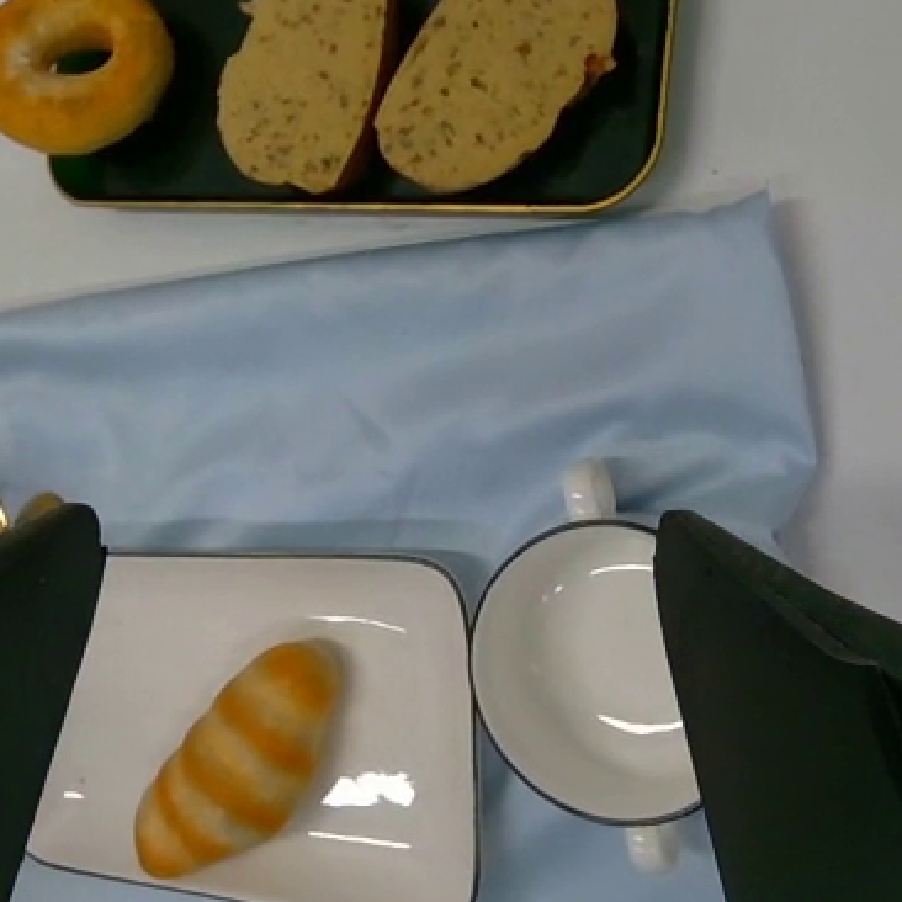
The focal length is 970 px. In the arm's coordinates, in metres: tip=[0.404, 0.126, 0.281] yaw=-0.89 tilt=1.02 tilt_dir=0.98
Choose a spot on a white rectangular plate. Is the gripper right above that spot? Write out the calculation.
White rectangular plate: pixel (380, 844)
Where the gripper would land: (676, 500)
Offset right in the picture: about -0.123 m
Offset up in the picture: about -0.147 m
Picture right, in the arm's axes = (cos(yaw), sin(yaw)) = (cos(-0.89), sin(-0.89)) = (0.629, -0.777)
Picture up, in the arm's axes = (-sin(yaw), cos(yaw)) = (0.777, 0.629)
Move = offset right * picture right + offset up * picture up = -0.123 * (0.629, -0.777) + (-0.147) * (0.777, 0.629) = (-0.192, 0.003) m
New position = tip + move = (0.404, 0.126) + (-0.192, 0.003) = (0.212, 0.129) m
Length of the move = sqrt((-0.192)^2 + 0.003^2) = 0.192 m
Lined up (within 0.02 m)? 0.192 >= 0.02, so no
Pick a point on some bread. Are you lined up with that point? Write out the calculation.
Bread: pixel (513, 48)
Where the gripper would land: (676, 500)
Offset right in the picture: about -0.056 m
Offset up in the picture: about 0.182 m
Picture right, in the arm's axes = (cos(yaw), sin(yaw)) = (cos(-0.89), sin(-0.89)) = (0.629, -0.777)
Picture up, in the arm's axes = (-sin(yaw), cos(yaw)) = (0.777, 0.629)
Move = offset right * picture right + offset up * picture up = -0.056 * (0.629, -0.777) + 0.182 * (0.777, 0.629) = (0.106, 0.158) m
New position = tip + move = (0.404, 0.126) + (0.106, 0.158) = (0.510, 0.284) m
Length of the move = sqrt(0.106^2 + 0.158^2) = 0.190 m
Lined up (within 0.02 m)? 0.190 >= 0.02, so no
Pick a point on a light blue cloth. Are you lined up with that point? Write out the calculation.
Light blue cloth: pixel (402, 398)
Where the gripper would land: (676, 500)
Offset right in the picture: about -0.115 m
Offset up in the picture: about 0.044 m
Picture right, in the arm's axes = (cos(yaw), sin(yaw)) = (cos(-0.89), sin(-0.89)) = (0.629, -0.777)
Picture up, in the arm's axes = (-sin(yaw), cos(yaw)) = (0.777, 0.629)
Move = offset right * picture right + offset up * picture up = -0.115 * (0.629, -0.777) + 0.044 * (0.777, 0.629) = (-0.038, 0.117) m
New position = tip + move = (0.404, 0.126) + (-0.038, 0.117) = (0.366, 0.243) m
Length of the move = sqrt((-0.038)^2 + 0.117^2) = 0.123 m
Lined up (within 0.02 m)? 0.123 >= 0.02, so no
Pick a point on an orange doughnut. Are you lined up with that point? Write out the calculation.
Orange doughnut: pixel (85, 11)
Where the gripper would land: (676, 500)
Offset right in the picture: about -0.262 m
Offset up in the picture: about 0.231 m
Picture right, in the arm's axes = (cos(yaw), sin(yaw)) = (cos(-0.89), sin(-0.89)) = (0.629, -0.777)
Picture up, in the arm's axes = (-sin(yaw), cos(yaw)) = (0.777, 0.629)
Move = offset right * picture right + offset up * picture up = -0.262 * (0.629, -0.777) + 0.231 * (0.777, 0.629) = (0.015, 0.349) m
New position = tip + move = (0.404, 0.126) + (0.015, 0.349) = (0.419, 0.475) m
Length of the move = sqrt(0.015^2 + 0.349^2) = 0.349 m
Lined up (within 0.02 m)? 0.349 >= 0.02, so no
